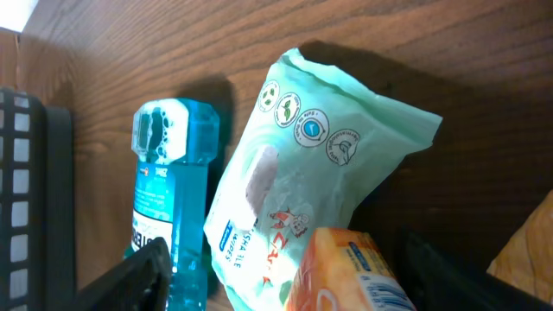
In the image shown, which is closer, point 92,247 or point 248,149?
point 248,149

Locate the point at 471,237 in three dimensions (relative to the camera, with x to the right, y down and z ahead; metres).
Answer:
(0.069, 0.029, 0.097)

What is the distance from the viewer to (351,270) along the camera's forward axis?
7.3 cm

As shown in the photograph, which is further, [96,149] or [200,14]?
[96,149]

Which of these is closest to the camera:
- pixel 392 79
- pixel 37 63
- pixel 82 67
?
pixel 392 79

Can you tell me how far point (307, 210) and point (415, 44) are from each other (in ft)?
0.26

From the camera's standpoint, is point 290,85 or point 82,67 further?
point 82,67

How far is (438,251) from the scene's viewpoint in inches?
2.82

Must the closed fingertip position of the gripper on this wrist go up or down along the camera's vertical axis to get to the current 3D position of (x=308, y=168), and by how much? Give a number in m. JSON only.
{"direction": "up", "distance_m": 0.030}

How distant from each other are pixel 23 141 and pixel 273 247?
35.6 cm

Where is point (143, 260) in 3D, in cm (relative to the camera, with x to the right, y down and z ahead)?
(-3.5, 2.8, 7.4)

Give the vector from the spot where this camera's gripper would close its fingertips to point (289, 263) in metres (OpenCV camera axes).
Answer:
(0.006, 0.007, 0.014)

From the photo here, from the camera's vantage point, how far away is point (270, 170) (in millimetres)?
114

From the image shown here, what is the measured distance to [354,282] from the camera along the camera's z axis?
6.9 centimetres

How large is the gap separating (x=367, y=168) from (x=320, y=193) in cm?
1.9

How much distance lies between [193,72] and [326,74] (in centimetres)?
13.1

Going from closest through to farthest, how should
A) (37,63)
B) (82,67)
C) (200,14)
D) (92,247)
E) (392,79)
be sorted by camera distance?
(392,79)
(200,14)
(92,247)
(82,67)
(37,63)

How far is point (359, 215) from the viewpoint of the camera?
0.401 ft

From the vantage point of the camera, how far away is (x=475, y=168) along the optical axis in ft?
0.32

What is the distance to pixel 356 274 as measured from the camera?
0.07m

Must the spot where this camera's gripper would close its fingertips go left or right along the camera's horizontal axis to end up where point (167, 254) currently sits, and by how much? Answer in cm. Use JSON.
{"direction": "left", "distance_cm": 3.5}

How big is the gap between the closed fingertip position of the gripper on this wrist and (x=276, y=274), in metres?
0.02

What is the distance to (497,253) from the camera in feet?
0.30

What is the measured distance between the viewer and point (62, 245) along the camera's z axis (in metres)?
0.33

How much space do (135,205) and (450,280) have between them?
0.568 feet

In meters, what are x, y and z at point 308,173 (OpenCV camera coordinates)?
(0.013, 0.007, 0.103)

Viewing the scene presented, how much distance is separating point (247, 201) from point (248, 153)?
2.1 centimetres
